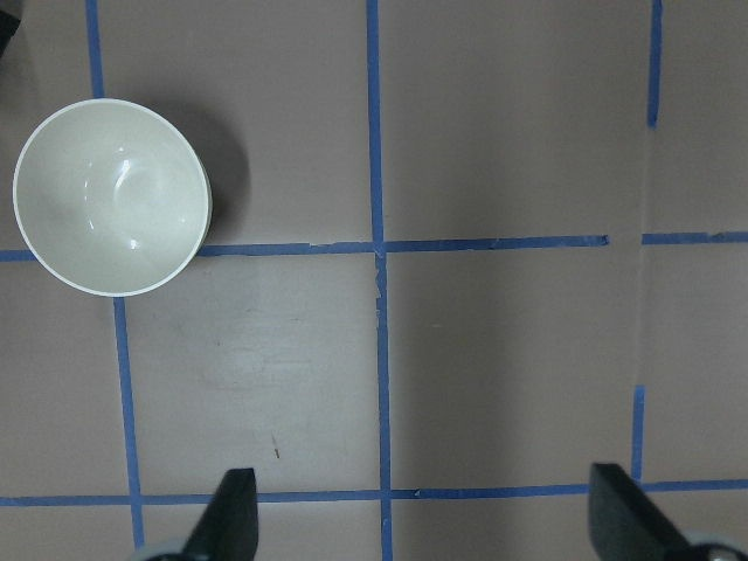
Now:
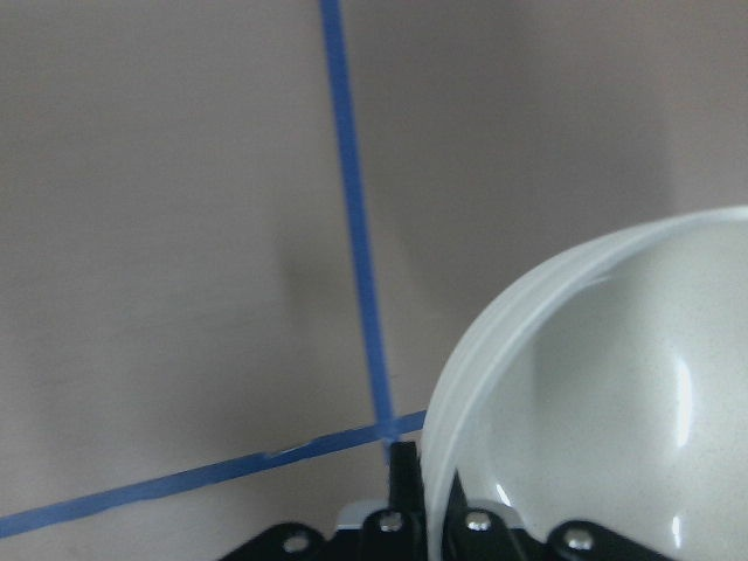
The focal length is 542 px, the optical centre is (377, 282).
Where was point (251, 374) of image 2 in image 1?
[308, 197]
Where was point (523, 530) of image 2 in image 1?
on the gripper
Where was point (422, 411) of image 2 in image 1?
[402, 240]
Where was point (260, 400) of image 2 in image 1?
[310, 213]
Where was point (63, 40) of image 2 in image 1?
out of view
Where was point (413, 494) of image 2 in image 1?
on the gripper
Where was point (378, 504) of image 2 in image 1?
on the gripper
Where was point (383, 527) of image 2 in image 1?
on the gripper
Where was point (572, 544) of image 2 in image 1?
on the gripper
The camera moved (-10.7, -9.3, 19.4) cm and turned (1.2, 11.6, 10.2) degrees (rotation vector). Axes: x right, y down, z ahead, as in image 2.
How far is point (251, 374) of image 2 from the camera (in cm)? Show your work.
In image 1: (308, 197)
Lens distortion: small
Corrected for the turn = (308, 197) rotated by (-1.2, -11.6, -10.2) degrees = (179, 229)
Parallax in y = 229 - 374 = -145 px
Pixels from centre = 229 - 282 = -53 px
Depth = (focal length * move down - pixels from centre * move ahead) / parallax = (542 * (-9.3) - (-53) * 19.4) / (-145) = (-5040.6 - (-1028.2)) / (-145) = -4012.4 / (-145) = 27.7 cm
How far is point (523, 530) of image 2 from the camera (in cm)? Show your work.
In image 1: it moves with the camera, so can't triangulate
Depth by eye ~ 11.9 cm
